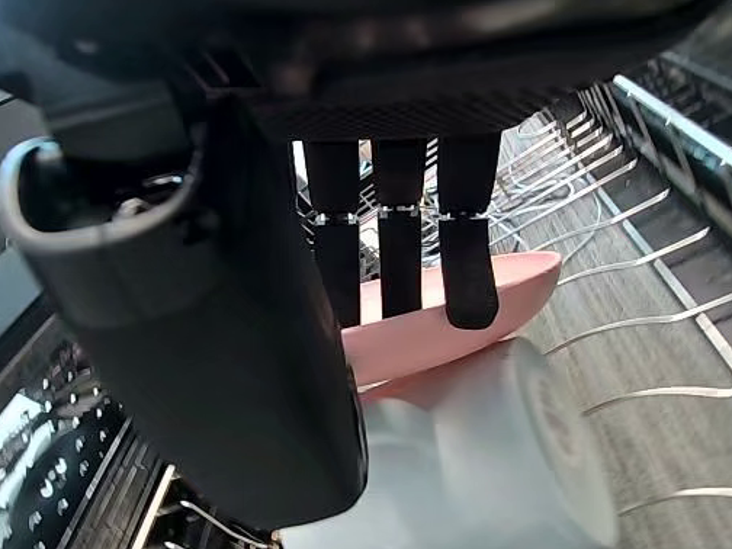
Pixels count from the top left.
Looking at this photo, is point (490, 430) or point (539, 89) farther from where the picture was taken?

point (490, 430)

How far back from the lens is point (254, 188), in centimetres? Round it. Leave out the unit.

5

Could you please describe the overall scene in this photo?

A black robotic hand with several fingers reaches over what looks like a dishwasher rack with pale wire prongs. Beneath the fingers are a pink dish and a blurry, whitish, translucent-looking item. A wood-like surface is visible beneath the prongs on the right.

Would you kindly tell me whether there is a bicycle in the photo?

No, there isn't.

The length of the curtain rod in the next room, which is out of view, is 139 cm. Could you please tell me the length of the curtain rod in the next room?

139 cm.

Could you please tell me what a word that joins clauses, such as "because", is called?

A word that joins clauses is called a conjunction.

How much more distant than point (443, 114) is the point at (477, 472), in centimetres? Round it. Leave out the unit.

6

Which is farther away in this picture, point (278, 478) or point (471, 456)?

point (471, 456)

